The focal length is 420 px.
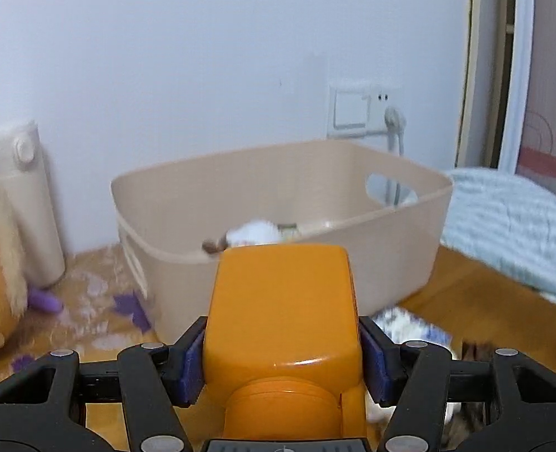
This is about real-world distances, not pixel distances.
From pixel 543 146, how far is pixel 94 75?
801 mm

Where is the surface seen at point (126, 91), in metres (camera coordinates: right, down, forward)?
(-0.178, -0.157, 0.446)

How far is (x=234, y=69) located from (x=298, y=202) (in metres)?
0.194

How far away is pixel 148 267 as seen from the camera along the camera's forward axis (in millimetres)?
255

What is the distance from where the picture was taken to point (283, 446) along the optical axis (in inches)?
2.42

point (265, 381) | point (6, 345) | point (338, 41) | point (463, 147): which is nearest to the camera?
point (265, 381)

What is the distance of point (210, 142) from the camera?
21.01 inches

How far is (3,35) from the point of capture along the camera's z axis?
0.337m

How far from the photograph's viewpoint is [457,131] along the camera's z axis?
0.837 meters

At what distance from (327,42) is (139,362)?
58.0cm

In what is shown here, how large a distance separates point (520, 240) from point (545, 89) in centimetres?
38.6

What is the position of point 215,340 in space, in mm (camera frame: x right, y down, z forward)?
(-18, 33, 116)

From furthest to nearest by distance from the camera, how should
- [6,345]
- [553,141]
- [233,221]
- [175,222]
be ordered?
[553,141] → [233,221] → [175,222] → [6,345]

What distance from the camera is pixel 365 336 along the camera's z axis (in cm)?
12.3

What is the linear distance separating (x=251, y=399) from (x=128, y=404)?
3.7 centimetres

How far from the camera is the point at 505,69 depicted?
78.2 cm

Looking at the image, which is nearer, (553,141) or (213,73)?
(213,73)

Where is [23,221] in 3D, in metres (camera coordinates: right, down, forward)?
(-0.258, -0.004, 0.364)

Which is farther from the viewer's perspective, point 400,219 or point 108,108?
point 108,108

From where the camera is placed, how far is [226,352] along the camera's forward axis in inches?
4.39

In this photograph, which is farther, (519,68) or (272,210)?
(519,68)

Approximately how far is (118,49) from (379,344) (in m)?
0.441

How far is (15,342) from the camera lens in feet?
1.052
